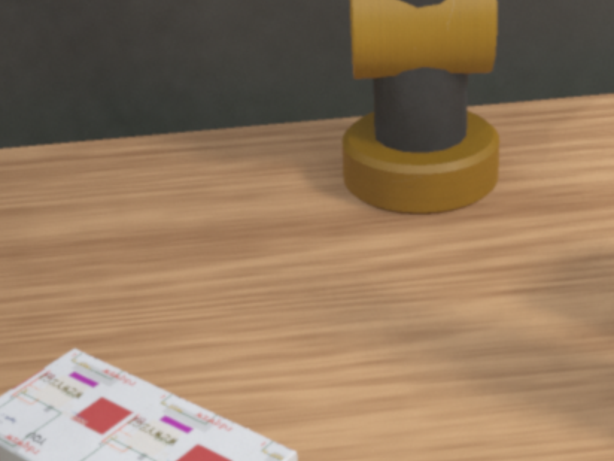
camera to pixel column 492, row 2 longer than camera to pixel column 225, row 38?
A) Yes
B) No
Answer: B) No
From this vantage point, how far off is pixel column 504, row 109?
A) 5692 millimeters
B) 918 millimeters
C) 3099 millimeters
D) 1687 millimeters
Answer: B) 918 millimeters
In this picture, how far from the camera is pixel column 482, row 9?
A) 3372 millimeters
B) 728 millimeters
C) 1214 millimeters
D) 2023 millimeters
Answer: B) 728 millimeters
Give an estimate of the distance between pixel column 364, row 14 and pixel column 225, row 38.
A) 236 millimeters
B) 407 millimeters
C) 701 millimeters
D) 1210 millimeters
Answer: A) 236 millimeters
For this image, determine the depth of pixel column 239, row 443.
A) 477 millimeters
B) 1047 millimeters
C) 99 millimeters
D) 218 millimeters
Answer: A) 477 millimeters
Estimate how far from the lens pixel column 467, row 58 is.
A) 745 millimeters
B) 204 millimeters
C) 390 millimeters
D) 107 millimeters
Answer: A) 745 millimeters
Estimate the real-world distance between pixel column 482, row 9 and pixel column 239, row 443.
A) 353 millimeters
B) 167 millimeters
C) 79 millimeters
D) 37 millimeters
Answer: A) 353 millimeters
